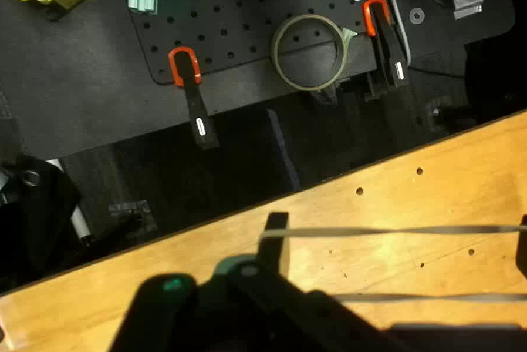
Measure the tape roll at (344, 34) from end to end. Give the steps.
True size ≈ 8.9 cm
Opposite edges: (291, 86), (326, 17)
Size in pixels = √((326 − 291)² + (86 − 17)²) = 77 px
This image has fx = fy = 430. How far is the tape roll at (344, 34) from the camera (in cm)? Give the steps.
Distance from the camera = focal length × true size ÷ size in pixels = 430 × 8.9 ÷ 77 = 49.7 cm
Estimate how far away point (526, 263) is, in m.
0.155
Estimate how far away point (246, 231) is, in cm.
51.2
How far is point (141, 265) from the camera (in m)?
0.493
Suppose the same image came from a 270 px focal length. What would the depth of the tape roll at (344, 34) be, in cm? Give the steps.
Distance from the camera = focal length × true size ÷ size in pixels = 270 × 8.9 ÷ 77 = 31.2 cm
